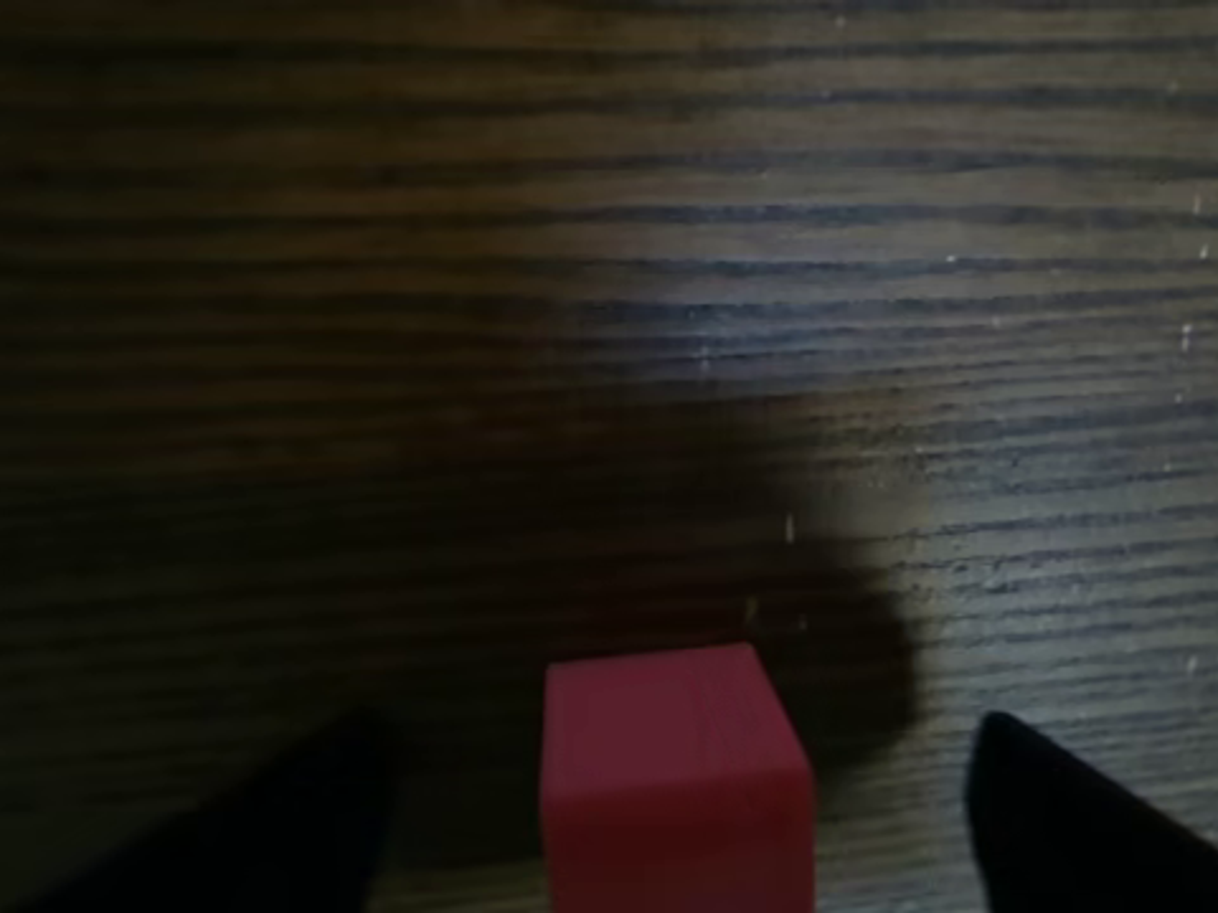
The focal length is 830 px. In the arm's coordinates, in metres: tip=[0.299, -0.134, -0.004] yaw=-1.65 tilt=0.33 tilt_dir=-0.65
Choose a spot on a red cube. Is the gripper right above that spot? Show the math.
Red cube: at (676, 787)
Going straight down, the gripper lands at: (669, 762)
Error right in the image ≈ -0.002 m
Error up in the image ≈ 0.011 m, after correcting for the viewing angle (in raw pixels, the point is below the landing spot)
Image right, in the arm's axes = (cos(yaw), sin(yaw)) = (cos(-1.65), sin(-1.65)) = (-0.079, -0.997)
Image up, in the arm's axes = (-sin(yaw), cos(yaw)) = (0.997, -0.079)
Move = error right × image right + error up × image up = -0.002 × (-0.079, -0.997) + 0.011 × (0.997, -0.079) = (0.011, 0.001) m
New position = tip + move = (0.299, -0.134) + (0.011, 0.001) = (0.310, -0.133) m
Distance to move = √(0.011² + 0.001²) = 0.011 m
Lined up (within 0.02 m)? 0.011 < 0.02, so yes
